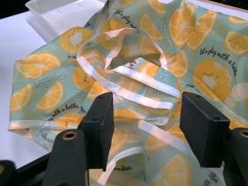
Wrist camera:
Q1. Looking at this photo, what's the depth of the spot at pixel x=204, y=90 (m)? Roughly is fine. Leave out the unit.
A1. 0.17

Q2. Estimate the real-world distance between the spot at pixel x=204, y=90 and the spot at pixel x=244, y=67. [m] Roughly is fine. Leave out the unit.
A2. 0.04

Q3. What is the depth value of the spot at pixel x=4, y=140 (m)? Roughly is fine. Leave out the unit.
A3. 0.22

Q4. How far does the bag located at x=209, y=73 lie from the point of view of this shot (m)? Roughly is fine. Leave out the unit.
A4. 0.16

